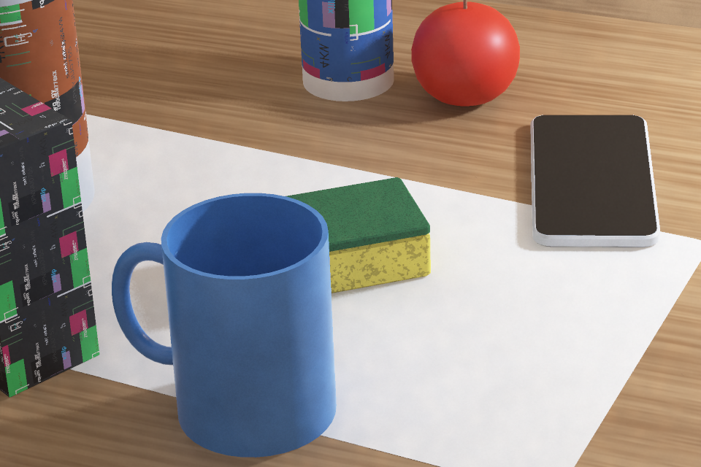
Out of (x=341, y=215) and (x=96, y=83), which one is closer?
(x=341, y=215)

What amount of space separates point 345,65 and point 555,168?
181 millimetres

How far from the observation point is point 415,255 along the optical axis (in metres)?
1.198

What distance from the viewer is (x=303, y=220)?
1.070 m

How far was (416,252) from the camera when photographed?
119.7 centimetres

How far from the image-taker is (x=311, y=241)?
1.071 meters

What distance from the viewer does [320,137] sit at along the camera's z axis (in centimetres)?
136.4

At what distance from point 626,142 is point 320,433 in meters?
0.359

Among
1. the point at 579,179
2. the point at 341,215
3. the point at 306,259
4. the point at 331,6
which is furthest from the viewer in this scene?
the point at 331,6

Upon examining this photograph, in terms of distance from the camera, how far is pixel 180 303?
103.1 cm

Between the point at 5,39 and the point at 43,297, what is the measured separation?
0.183 m

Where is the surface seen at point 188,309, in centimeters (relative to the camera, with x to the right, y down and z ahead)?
(-8.3, 3.8, 102.8)

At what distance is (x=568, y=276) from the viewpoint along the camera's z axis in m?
1.204

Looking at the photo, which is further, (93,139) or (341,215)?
(93,139)

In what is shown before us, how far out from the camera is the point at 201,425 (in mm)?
1064

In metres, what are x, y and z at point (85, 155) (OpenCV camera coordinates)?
(-0.168, -0.049, 1.281)

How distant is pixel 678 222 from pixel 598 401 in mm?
198
